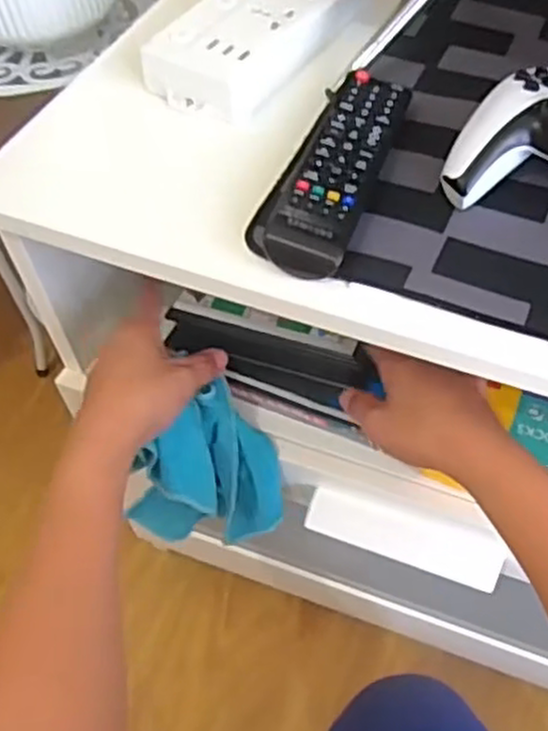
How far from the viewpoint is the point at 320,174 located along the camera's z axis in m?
0.427

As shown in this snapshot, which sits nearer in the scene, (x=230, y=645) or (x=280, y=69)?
(x=280, y=69)

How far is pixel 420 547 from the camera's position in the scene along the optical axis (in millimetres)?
530

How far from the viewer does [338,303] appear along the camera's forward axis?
40.6 centimetres

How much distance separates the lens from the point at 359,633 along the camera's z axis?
31.29 inches

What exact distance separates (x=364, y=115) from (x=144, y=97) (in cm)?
15.3

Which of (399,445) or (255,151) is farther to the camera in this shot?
(255,151)

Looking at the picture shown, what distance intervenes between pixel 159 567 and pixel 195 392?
1.426 feet

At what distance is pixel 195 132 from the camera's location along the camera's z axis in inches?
19.72

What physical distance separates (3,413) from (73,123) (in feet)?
1.911

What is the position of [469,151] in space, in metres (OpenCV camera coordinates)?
(0.112, -0.121, 0.422)

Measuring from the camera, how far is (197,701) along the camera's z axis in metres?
0.769

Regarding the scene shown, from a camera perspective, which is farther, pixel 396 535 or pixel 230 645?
pixel 230 645

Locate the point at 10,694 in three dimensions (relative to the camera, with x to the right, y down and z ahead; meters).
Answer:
(-0.113, 0.144, 0.332)

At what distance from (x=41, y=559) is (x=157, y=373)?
144mm

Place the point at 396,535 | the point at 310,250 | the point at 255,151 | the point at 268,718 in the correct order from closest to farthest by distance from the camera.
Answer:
the point at 310,250 → the point at 255,151 → the point at 396,535 → the point at 268,718

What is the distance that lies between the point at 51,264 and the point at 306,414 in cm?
20.5

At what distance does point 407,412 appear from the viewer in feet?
1.423

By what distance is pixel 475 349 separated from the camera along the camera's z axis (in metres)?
0.385

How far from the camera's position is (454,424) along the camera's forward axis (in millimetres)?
412

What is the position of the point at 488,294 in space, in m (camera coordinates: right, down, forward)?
(0.117, -0.038, 0.397)

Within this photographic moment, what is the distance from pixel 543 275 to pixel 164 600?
1.993 ft

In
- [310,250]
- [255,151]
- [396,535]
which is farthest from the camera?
[396,535]
